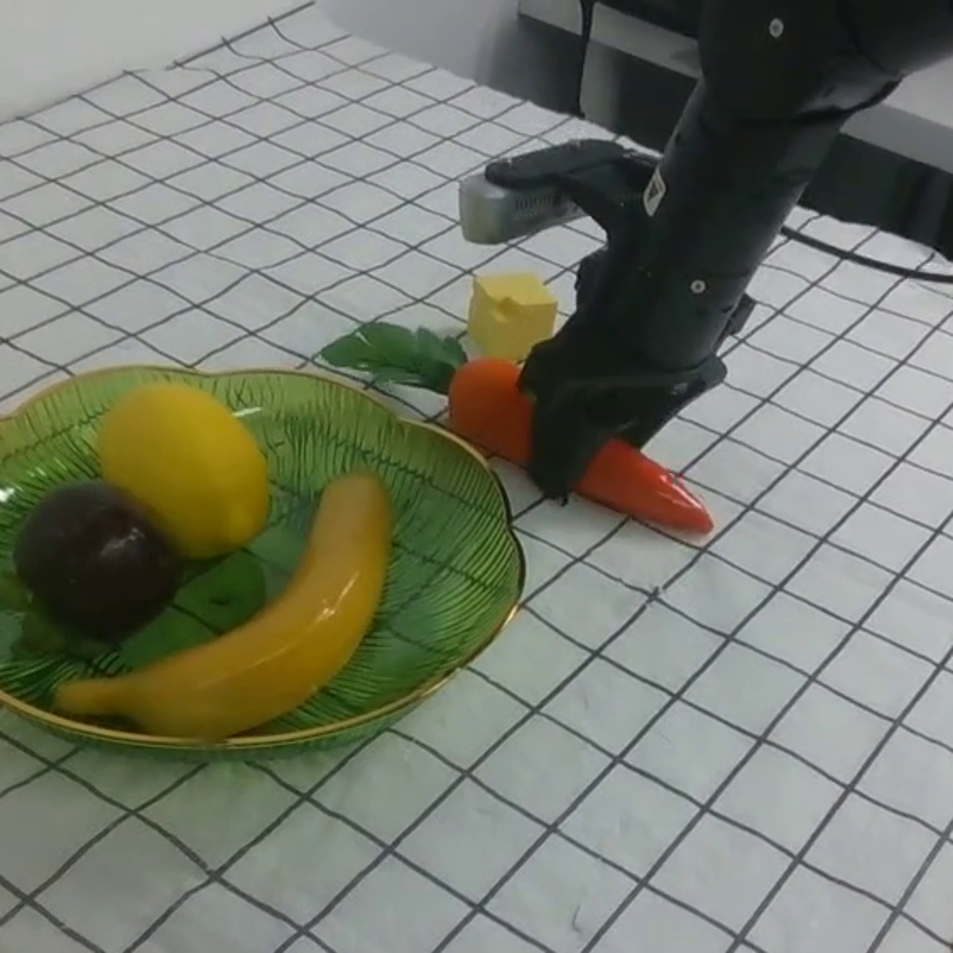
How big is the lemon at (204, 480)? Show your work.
Physical size: about 7.8 cm
Edges: (122, 400), (257, 532)
Size in pixels = sqrt((257 - 122)^2 + (532 - 400)^2) = 189 px
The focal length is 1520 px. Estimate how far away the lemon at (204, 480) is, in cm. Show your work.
Depth = focal length * physical size / size in pixels = 1520 * 7.8 / 189 = 62.7 cm
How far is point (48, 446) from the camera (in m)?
0.666
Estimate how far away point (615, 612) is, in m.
0.690
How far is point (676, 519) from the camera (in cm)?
73.2
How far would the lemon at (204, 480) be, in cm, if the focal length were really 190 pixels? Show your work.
Depth = focal length * physical size / size in pixels = 190 * 7.8 / 189 = 7.8 cm
